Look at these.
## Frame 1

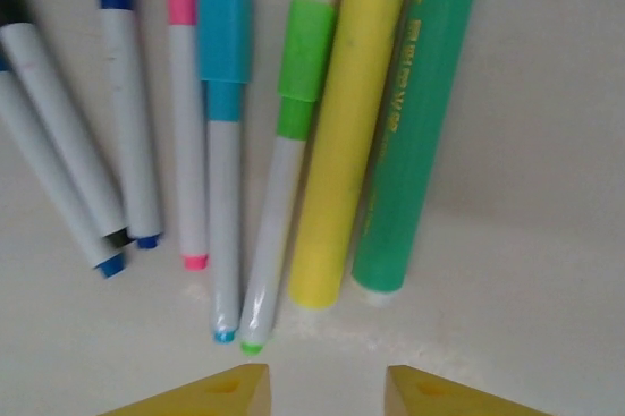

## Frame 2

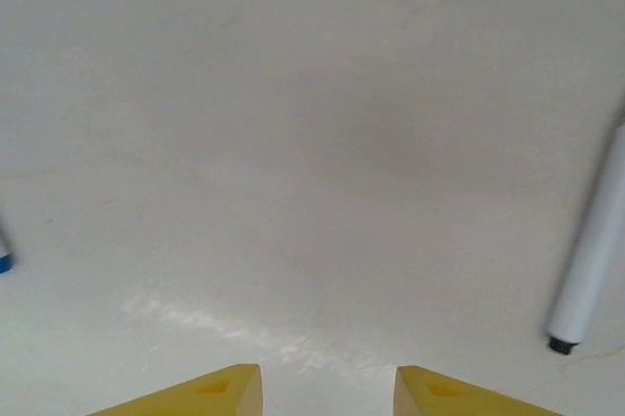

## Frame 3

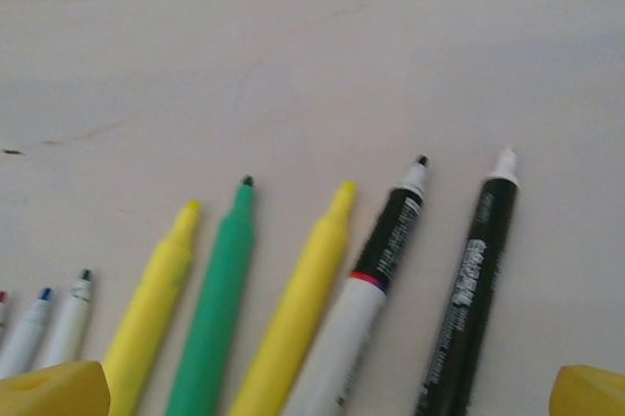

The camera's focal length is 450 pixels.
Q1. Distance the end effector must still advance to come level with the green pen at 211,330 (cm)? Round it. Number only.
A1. 5

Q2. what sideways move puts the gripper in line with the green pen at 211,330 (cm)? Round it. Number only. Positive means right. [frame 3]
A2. -4

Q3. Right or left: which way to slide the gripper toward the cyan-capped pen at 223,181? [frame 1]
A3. left

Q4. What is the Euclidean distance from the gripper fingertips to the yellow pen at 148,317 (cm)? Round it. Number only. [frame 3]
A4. 9

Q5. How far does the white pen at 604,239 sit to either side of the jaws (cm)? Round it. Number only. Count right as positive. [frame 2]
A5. 9

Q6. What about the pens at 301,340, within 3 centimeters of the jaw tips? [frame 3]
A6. Nope

